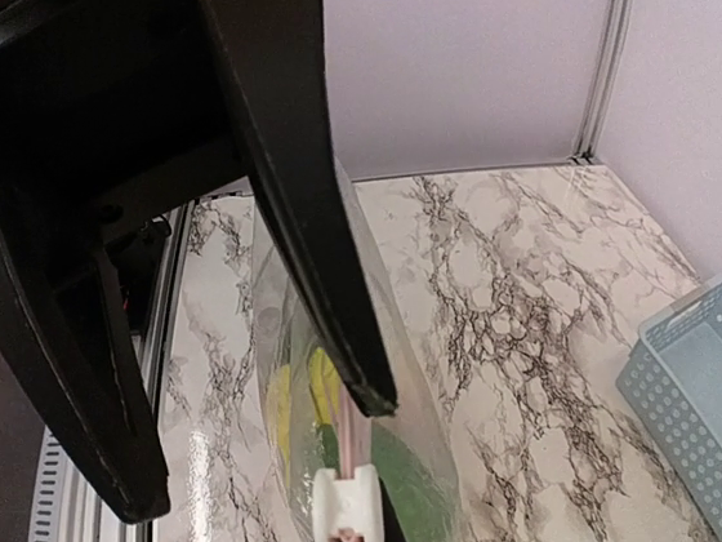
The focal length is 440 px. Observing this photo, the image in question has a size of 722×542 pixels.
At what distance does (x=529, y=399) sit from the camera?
0.407m

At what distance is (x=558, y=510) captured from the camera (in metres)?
0.326

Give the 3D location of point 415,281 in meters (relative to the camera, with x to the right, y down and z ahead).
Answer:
(0.064, 0.013, 0.520)

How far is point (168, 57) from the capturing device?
7.6 cm

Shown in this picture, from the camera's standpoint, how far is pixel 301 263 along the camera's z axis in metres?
0.061

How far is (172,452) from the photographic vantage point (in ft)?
1.218

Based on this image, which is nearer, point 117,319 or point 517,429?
point 117,319

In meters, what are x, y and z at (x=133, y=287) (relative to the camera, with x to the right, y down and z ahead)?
(-0.285, 0.020, 0.507)

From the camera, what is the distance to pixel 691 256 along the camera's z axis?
53.7 cm

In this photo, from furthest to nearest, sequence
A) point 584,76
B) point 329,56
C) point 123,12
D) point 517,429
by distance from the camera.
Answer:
point 584,76, point 329,56, point 517,429, point 123,12

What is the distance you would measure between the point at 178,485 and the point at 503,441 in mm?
301

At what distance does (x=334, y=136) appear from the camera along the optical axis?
67.2cm

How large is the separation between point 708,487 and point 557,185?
1.625 ft

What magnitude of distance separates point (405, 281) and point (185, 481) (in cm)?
32.4

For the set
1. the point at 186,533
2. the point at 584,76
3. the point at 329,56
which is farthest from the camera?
the point at 584,76

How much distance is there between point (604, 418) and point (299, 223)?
1.440 ft

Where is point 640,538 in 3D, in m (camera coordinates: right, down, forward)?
(0.254, 0.239, 0.296)

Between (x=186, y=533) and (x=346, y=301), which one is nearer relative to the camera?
(x=346, y=301)

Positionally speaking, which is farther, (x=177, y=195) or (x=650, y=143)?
(x=650, y=143)

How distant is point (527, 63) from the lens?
0.642 m

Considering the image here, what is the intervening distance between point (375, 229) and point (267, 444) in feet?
1.036

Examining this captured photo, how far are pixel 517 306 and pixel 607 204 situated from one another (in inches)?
11.33

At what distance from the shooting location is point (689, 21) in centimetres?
44.6
